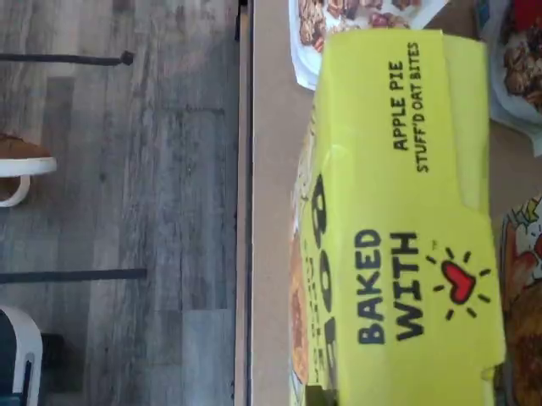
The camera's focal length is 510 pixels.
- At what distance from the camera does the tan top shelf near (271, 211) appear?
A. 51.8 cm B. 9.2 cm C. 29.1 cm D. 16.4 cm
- C. 29.1 cm
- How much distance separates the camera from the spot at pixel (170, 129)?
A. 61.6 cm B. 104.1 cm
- B. 104.1 cm
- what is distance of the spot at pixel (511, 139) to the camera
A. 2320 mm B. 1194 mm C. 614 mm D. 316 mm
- D. 316 mm
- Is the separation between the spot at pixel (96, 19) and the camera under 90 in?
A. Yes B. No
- A. Yes
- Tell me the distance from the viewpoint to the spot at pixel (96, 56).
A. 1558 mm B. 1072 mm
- B. 1072 mm
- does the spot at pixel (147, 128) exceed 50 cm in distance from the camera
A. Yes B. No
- A. Yes
